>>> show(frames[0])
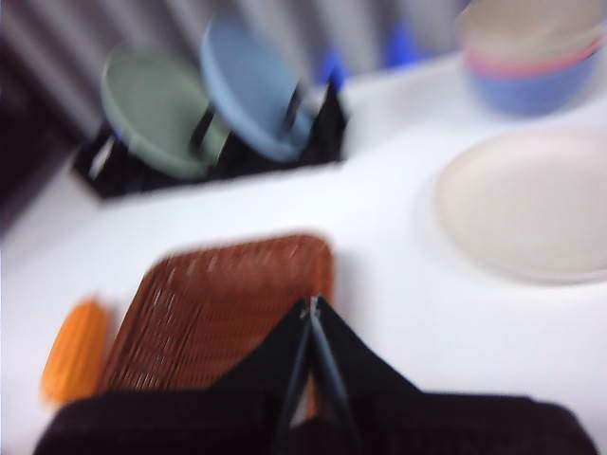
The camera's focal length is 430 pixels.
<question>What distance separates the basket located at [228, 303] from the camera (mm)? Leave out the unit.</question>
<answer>441</answer>
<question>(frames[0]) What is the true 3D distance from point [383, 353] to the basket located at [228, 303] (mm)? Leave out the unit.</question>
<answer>168</answer>
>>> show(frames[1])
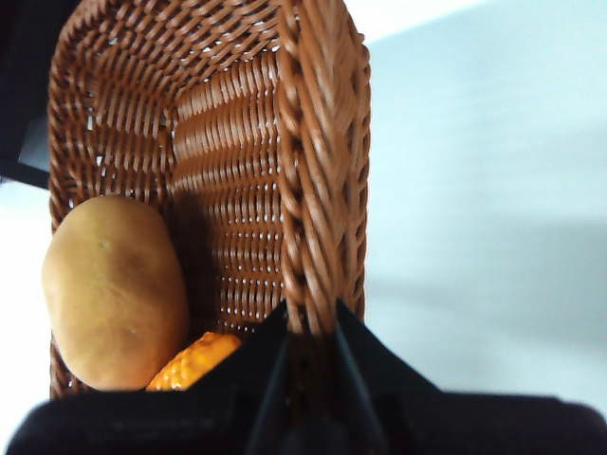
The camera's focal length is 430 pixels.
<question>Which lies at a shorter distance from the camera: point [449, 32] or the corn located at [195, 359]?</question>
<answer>corn located at [195, 359]</answer>
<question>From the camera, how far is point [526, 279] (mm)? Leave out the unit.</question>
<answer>246</answer>
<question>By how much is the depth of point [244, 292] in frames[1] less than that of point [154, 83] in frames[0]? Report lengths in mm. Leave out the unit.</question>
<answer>391</answer>
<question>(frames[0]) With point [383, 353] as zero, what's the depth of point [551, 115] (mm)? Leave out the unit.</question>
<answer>140</answer>
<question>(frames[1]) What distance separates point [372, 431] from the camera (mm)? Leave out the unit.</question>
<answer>77</answer>
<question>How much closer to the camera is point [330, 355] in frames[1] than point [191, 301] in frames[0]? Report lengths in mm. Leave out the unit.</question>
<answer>346</answer>
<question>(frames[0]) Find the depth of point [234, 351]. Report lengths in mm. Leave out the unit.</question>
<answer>402</answer>
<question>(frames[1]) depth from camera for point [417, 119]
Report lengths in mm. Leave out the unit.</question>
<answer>318</answer>
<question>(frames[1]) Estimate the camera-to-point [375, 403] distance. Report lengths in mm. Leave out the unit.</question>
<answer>76</answer>
